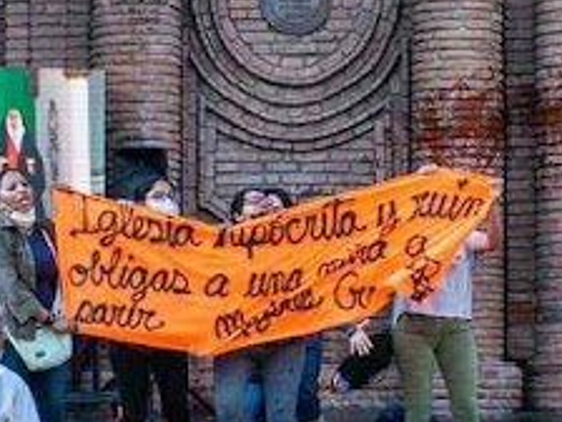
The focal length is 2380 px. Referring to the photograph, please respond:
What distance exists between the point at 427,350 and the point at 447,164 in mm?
6887

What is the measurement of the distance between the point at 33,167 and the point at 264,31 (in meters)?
2.75

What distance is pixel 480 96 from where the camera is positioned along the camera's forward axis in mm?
19661

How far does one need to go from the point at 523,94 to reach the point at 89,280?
312 inches

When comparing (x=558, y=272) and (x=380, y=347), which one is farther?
(x=558, y=272)

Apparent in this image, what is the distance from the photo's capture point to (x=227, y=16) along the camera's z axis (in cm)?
2004

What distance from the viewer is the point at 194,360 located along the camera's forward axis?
1977cm

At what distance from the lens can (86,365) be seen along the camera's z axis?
19120 millimetres

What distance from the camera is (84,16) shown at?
19.8 m

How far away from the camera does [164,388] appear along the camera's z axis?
1266cm

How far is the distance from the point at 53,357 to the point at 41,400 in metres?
0.25

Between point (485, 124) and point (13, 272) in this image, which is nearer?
point (13, 272)

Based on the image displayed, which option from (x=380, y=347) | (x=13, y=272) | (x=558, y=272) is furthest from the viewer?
(x=558, y=272)

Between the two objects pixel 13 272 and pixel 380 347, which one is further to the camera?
pixel 380 347

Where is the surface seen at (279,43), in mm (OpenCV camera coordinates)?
(-10, -1405, 20078)

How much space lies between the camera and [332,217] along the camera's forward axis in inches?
526

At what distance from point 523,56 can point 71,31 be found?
12.5 ft

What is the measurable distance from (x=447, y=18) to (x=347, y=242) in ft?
22.0

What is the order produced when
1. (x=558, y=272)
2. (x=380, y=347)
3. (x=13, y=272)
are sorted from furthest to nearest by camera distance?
(x=558, y=272)
(x=380, y=347)
(x=13, y=272)

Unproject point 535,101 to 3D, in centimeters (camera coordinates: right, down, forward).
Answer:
(211, -91, 1993)

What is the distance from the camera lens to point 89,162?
18.4 meters

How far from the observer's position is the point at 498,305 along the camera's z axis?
1985 centimetres

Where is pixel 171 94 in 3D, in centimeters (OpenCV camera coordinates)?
(-90, -96, 1954)
